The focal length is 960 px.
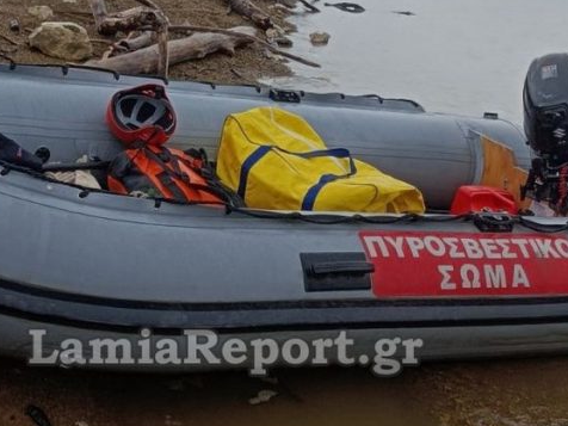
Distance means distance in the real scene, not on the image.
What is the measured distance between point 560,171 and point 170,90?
70.2 inches

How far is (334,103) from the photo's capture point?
4.63m

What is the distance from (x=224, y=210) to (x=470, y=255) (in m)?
0.94

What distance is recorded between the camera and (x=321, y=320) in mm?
3166

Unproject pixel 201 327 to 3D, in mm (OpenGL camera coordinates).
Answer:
(-258, -355, -2957)

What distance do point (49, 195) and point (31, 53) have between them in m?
3.29

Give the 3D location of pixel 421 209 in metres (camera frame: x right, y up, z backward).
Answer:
(0.53, 0.01, -3.71)

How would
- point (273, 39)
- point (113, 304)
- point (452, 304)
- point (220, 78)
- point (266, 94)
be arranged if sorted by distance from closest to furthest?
point (113, 304) < point (452, 304) < point (266, 94) < point (220, 78) < point (273, 39)

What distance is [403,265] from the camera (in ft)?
10.9

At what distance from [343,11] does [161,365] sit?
7247mm

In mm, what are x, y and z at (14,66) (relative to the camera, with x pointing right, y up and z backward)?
(-1126, 614, -3944)

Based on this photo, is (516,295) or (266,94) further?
(266,94)

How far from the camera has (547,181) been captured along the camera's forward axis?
14.4 ft

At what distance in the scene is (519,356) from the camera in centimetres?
383

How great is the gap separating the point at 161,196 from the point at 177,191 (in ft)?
0.24

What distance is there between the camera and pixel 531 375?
3827 millimetres

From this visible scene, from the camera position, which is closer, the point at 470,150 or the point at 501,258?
the point at 501,258

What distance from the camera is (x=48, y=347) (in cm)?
284

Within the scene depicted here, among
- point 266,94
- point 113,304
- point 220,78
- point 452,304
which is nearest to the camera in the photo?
point 113,304

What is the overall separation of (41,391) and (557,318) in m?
1.94

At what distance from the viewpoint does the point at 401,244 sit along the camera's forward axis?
11.1 ft

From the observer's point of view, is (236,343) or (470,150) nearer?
(236,343)

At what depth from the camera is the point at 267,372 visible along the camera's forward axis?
3.43 metres
